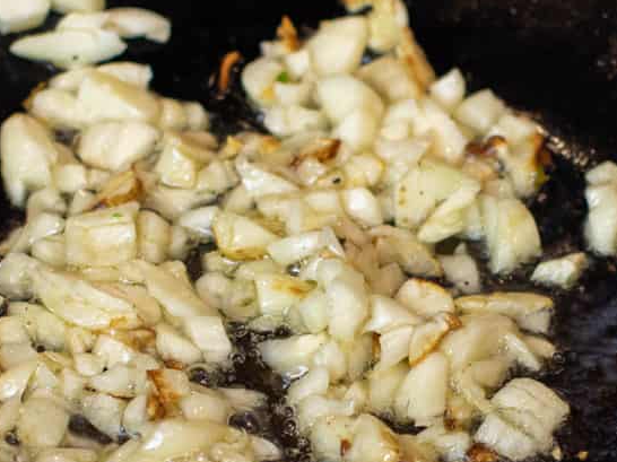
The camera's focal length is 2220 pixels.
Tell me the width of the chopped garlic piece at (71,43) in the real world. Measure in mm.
The chopped garlic piece at (71,43): about 8 mm.

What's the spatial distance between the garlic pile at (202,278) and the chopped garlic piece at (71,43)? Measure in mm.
Best guess: 54 mm.

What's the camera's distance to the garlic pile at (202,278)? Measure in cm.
Roughly 31.0 cm.

